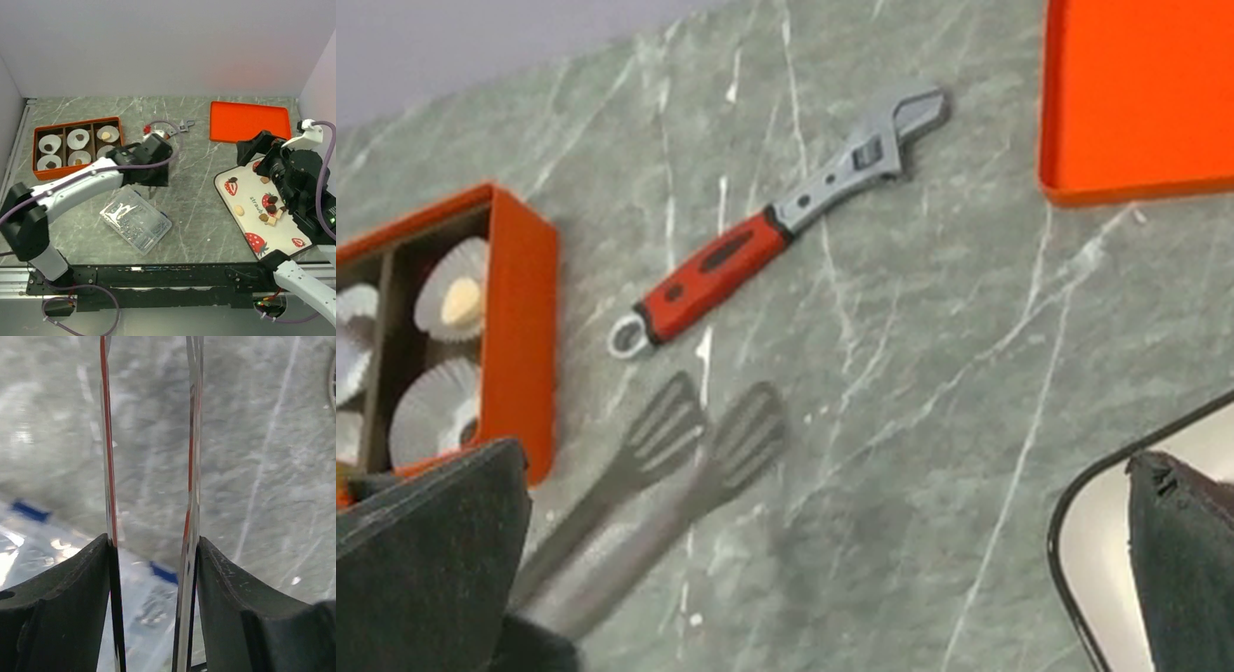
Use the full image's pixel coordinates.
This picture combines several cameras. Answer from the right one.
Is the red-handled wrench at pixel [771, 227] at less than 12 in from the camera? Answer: no
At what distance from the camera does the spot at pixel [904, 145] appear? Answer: 24.3 in
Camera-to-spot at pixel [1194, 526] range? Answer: 4.5 in
